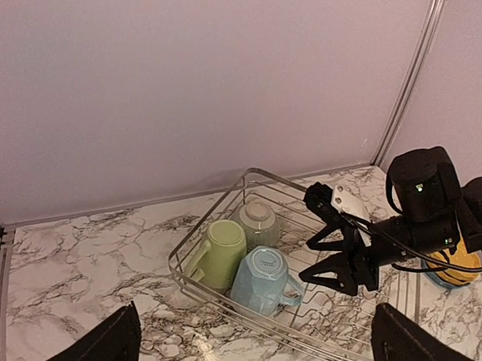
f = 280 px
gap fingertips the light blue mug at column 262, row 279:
28.3 cm.
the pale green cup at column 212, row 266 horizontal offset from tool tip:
Left by 6.4 cm.
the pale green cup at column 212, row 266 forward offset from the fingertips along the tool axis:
26.5 cm.
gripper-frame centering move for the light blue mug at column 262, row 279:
Right by 1.2 cm; down by 18.8 cm.
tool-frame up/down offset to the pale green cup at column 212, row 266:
Down by 21.5 cm.
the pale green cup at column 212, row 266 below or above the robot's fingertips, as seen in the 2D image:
Above.
